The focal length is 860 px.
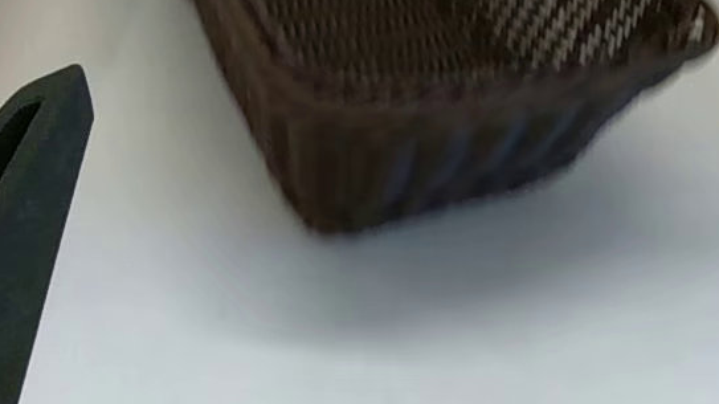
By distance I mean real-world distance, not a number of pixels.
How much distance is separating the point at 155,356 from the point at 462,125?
13.3cm

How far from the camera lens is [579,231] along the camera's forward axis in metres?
0.363

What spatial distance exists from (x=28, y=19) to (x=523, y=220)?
26.3 cm

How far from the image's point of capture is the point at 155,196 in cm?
35.1

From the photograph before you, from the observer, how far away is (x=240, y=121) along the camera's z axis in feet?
1.270

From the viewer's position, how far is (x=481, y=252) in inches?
13.75

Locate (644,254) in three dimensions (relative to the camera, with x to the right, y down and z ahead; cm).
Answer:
(11.7, 2.1, 35.7)

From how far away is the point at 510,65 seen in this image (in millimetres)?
413

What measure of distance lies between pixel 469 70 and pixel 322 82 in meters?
0.152

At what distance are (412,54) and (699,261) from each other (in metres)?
0.159

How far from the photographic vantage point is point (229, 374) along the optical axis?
0.299m

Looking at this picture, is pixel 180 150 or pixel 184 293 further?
pixel 180 150

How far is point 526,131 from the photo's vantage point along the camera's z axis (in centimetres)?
31.3

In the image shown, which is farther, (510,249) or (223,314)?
(510,249)

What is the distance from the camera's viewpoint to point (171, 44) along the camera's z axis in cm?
42.0

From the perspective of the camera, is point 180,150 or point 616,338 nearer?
point 616,338

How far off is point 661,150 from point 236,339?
21.9 cm

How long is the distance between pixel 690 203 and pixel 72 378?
26.5 centimetres

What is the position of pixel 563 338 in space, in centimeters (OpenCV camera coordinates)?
(7.5, 5.0, 32.4)

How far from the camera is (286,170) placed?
32.3cm

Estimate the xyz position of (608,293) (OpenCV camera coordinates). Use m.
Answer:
(0.097, 0.035, 0.341)
